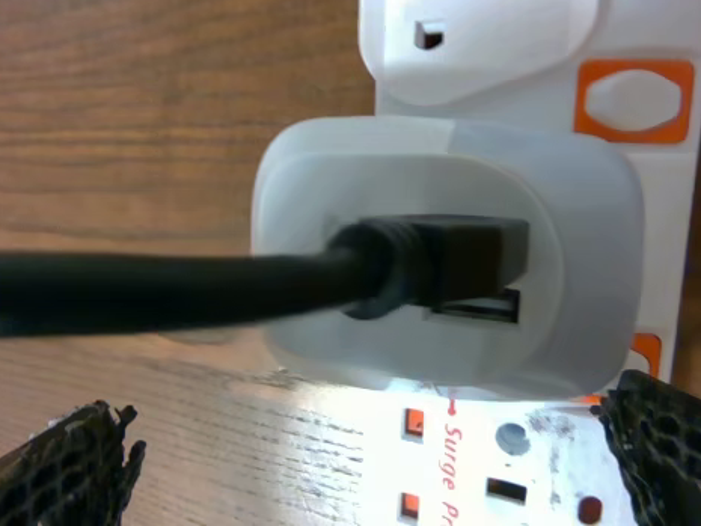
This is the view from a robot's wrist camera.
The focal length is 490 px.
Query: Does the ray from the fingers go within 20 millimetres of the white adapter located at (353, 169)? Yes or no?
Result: No
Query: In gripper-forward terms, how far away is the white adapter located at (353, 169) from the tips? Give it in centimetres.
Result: 0.7
